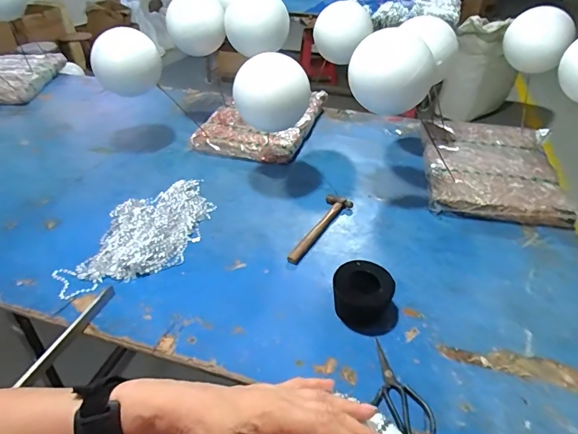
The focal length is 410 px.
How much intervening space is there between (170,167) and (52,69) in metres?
1.436

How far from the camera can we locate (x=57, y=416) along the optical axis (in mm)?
314

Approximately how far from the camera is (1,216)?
3.831ft

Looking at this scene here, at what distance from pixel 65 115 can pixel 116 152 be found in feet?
1.479

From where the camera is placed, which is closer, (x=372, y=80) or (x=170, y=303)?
(x=170, y=303)

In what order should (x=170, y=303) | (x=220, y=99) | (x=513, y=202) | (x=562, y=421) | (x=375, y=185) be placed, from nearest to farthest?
(x=562, y=421) < (x=170, y=303) < (x=513, y=202) < (x=375, y=185) < (x=220, y=99)

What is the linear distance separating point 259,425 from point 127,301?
668 millimetres

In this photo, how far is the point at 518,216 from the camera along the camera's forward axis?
1072 mm

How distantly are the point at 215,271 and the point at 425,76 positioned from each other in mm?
673

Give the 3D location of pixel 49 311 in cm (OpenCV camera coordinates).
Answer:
(-50.1, 19.5, 86.0)

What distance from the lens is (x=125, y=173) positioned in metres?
1.285

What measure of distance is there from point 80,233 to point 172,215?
0.265 meters

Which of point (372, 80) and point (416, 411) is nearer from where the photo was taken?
point (416, 411)

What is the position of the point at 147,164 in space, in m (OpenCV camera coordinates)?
(-0.461, -0.173, 1.321)

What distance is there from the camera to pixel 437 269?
0.944 metres

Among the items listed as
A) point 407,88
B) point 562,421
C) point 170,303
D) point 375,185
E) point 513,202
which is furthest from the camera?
point 375,185

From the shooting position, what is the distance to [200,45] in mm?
1400

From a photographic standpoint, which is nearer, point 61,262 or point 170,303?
point 170,303

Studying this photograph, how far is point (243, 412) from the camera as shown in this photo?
28.6 cm

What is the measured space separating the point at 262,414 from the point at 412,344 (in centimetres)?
57.3

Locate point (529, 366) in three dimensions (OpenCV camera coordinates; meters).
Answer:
(0.431, 0.266, 0.750)

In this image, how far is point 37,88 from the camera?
6.650 ft

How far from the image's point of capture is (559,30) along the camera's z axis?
125.7cm
